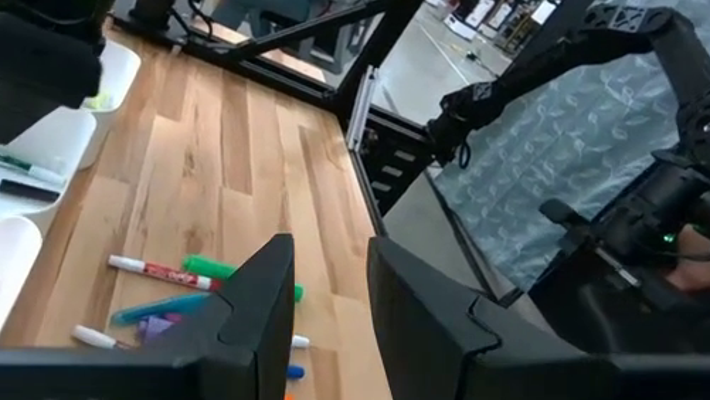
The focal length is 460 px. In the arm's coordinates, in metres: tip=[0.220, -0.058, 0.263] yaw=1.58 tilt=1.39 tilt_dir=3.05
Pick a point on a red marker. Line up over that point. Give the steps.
Red marker: pixel (160, 273)
Going straight down, the gripper lands: below the image
Error right in the image ~ -0.020 m
Error up in the image ~ 0.217 m
Image right, in the arm's axes = (cos(yaw), sin(yaw)) = (cos(1.58), sin(1.58)) = (-0.009, 1.000)
Image up, in the arm's axes = (-sin(yaw), cos(yaw)) = (-1.000, -0.009)
Move = error right * image right + error up * image up = -0.020 * (-0.009, 1.000) + 0.217 * (-1.000, -0.009) = (-0.217, -0.022) m
Goal = tip + move = (0.220, -0.058) + (-0.217, -0.022) = (0.003, -0.080) m
Length of the move = sqrt((-0.217)**2 + (-0.022)**2) = 0.218 m
Lined up before the move (within 0.02 m)? 0.218 >= 0.02, so no
